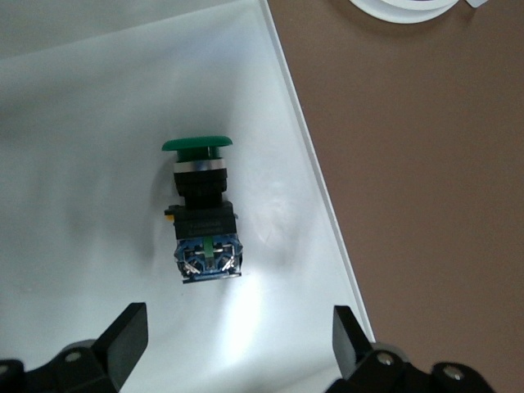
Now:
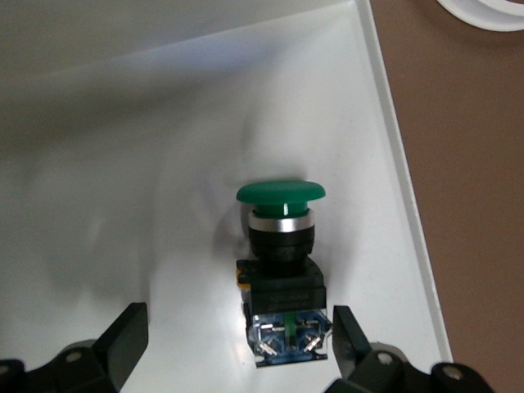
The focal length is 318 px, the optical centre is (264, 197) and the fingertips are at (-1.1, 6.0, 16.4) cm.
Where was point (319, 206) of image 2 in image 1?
[233, 156]
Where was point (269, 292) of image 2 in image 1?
[188, 220]
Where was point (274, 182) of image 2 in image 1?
[194, 137]
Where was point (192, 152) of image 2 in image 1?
[130, 120]
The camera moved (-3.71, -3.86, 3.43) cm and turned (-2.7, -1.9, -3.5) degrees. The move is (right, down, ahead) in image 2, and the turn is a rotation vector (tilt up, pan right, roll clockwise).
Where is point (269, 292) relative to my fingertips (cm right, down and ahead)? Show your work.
Match in image 1: (188, 220)
Lens distortion: small
Corrected for the turn = (188, 220) rotated by (2.7, 1.9, 3.5) degrees = (198, 201)
Disparity in y = 201 − 292 = -91 px
Pixels from centre = 201 − 197 = 4 px
Depth = (focal length × move down − pixels from centre × move ahead) ÷ disparity = (318 × (-3.86) − 4 × 3.43) ÷ (-91) = (-1227.48 − 13.72) ÷ (-91) = -1241.2 ÷ (-91) = 13.6 cm
Right of the camera = (x − centre x) × depth ÷ focal length = (269 − 264) × 13.6 ÷ 318 = 0.2 cm
Down from the camera = (y − centre y) × depth ÷ focal length = (292 − 197) × 13.6 ÷ 318 = 4.1 cm
From the fingertips = (right, down, depth) − fingertips = (0.2, 4.1, 13.6) − (-1.1, 6.0, 16.4) = (1.3, -1.9, -2.8) cm
Would closing now pinch that exact spot? no
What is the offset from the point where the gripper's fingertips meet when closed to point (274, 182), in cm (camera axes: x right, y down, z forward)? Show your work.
Match in image 1: (194, 137)
Lens distortion: small
Corrected for the turn = (194, 137) rotated by (2.7, 1.9, 3.5) degrees = (209, 118)
Disparity in x = 209 − 274 = -65 px
Pixels from centre = 209 − 264 = -55 px
Depth = (focal length × move right − pixels from centre × move ahead) ÷ disparity = (318 × (-3.71) − (-55) × 3.43) ÷ (-65) = (-1179.78 − (-188.65)) ÷ (-65) = -991.13 ÷ (-65) = 15.2 cm
Right of the camera = (x − centre x) × depth ÷ focal length = (274 − 264) × 15.2 ÷ 318 = 0.5 cm
Down from the camera = (y − centre y) × depth ÷ focal length = (182 − 197) × 15.2 ÷ 318 = -0.7 cm
From the fingertips = (right, down, depth) − fingertips = (0.5, -0.7, 15.2) − (-1.1, 6.0, 16.4) = (1.6, -6.7, -1.2) cm
Would closing now pinch that exact spot? no
